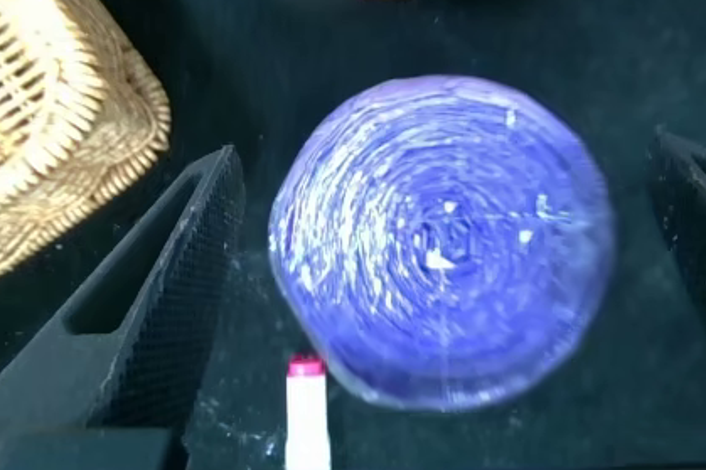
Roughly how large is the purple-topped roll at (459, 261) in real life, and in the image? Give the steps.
Physical size ≈ 6.2 cm
Edge pixels: (354, 98), (537, 381)
Size in the image = √((537 − 354)² + (381 − 98)²) = 337 px
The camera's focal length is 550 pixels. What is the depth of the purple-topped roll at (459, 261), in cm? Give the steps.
Depth = focal length × physical size / size in the image = 550 × 6.2 / 337 = 10.1 cm
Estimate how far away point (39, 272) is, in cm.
19.7
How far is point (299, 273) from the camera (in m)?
0.096
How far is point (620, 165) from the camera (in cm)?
22.1
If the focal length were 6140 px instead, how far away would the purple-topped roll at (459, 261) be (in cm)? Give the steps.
Depth = focal length × physical size / size in the image = 6140 × 6.2 / 337 = 113.0 cm
